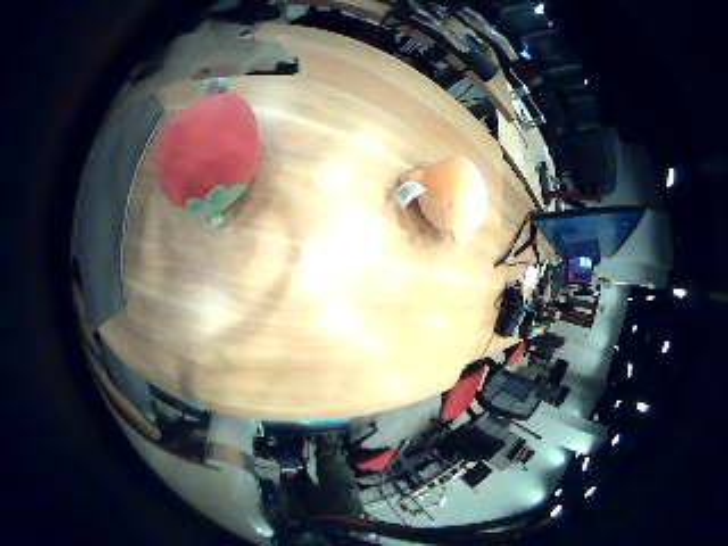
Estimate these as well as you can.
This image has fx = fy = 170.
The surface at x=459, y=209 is 0.09m above the table.
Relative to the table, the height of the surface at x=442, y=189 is 0.08m.
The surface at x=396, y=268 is 0.00m above the table.
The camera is 0.22m above the table.
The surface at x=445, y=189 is 0.08m above the table.
